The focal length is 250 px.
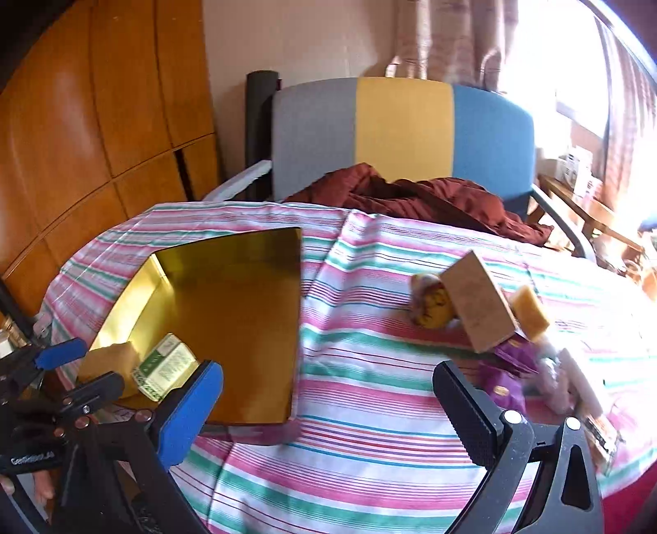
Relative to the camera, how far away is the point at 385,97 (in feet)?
2.425

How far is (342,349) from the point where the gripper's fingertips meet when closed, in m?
0.132

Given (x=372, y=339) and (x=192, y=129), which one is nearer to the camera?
(x=372, y=339)

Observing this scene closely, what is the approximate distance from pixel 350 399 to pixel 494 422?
16.8 centimetres

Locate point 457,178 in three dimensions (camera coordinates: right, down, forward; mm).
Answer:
(348, -289, 566)

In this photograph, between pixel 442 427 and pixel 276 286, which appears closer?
pixel 442 427

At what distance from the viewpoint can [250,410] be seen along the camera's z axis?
21.4 cm

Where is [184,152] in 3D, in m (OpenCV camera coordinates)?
(-0.729, -0.686, 1.004)

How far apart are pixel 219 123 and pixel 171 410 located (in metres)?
1.609

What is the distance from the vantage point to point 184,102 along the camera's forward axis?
892 millimetres

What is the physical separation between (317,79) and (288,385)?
1.308 m

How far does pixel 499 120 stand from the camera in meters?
0.636

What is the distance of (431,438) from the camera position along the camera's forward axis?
17.9 cm

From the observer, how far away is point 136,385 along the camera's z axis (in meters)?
0.201

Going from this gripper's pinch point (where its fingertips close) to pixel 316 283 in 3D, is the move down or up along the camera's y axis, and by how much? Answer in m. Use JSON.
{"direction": "up", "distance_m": 0.042}

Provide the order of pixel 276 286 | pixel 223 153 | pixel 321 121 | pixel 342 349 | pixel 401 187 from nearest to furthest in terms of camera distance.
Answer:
pixel 342 349 → pixel 276 286 → pixel 401 187 → pixel 321 121 → pixel 223 153

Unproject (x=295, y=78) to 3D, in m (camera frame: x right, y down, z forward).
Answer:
(-0.156, -1.047, 0.939)

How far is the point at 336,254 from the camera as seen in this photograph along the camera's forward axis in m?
0.390

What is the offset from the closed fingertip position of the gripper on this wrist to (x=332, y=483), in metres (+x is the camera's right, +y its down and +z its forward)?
(0.003, 0.120, 0.028)

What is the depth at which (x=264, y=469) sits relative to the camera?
0.169 meters

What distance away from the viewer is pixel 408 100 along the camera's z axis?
2.356 feet

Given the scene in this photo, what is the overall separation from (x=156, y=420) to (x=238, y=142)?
1.543 m

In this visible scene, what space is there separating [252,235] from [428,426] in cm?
33.5

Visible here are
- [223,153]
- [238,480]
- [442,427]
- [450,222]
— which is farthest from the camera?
[223,153]

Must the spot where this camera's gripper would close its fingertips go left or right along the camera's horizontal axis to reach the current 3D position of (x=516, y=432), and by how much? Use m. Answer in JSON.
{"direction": "right", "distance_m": 0.060}

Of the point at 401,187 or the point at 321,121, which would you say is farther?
the point at 321,121

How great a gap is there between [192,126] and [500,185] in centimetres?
148.9
